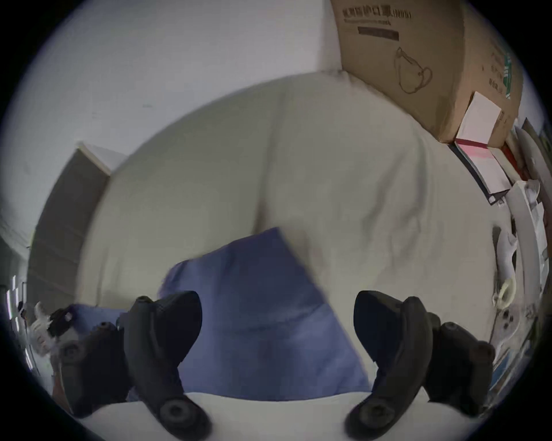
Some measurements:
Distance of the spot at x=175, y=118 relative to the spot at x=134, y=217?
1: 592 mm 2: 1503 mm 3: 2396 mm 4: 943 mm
1
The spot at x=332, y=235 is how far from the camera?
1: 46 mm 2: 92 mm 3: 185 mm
3
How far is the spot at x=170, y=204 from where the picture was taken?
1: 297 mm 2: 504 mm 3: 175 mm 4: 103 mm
1
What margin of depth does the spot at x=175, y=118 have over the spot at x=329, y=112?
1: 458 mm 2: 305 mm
2
